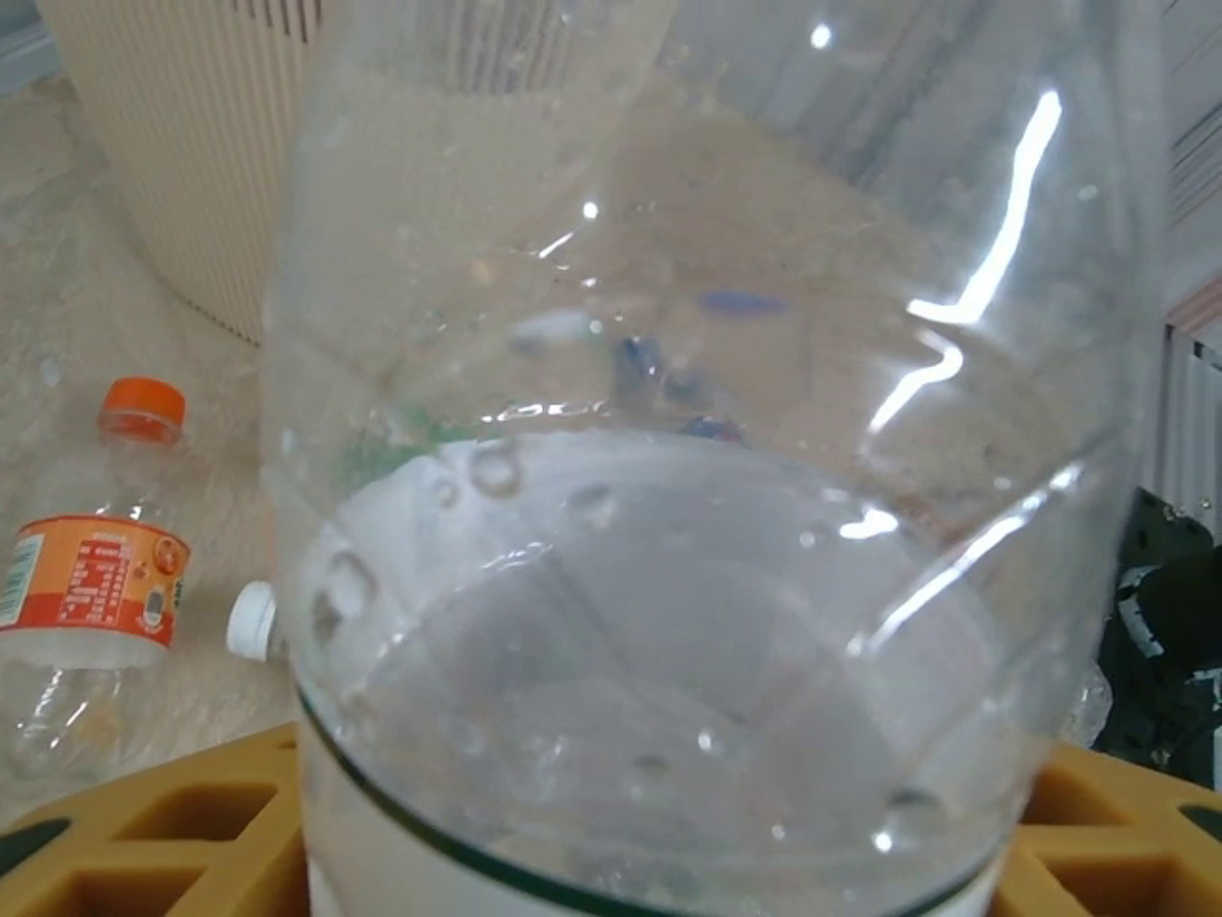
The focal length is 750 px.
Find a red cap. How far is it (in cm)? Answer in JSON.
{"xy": [142, 409], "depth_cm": 31.0}
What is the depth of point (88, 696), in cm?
29.2
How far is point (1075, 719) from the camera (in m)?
0.408
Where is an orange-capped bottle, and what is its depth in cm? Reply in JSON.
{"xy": [90, 593], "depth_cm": 25.7}
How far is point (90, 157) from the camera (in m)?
0.416
